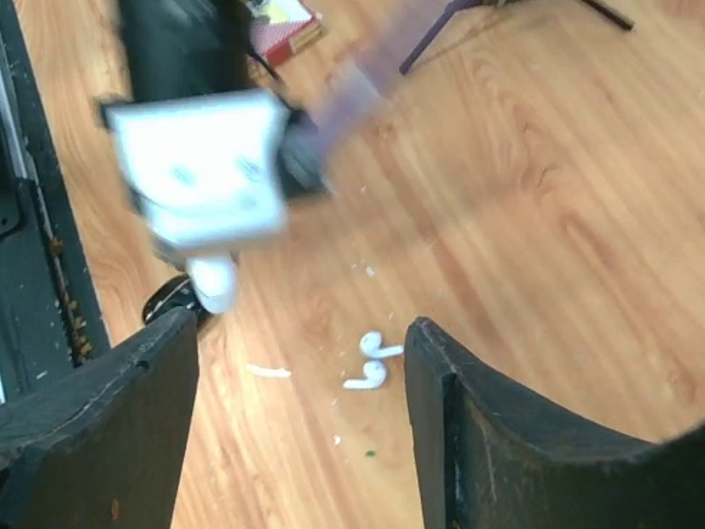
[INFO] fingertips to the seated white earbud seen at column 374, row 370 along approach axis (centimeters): 13.4
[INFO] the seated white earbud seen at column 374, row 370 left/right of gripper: right
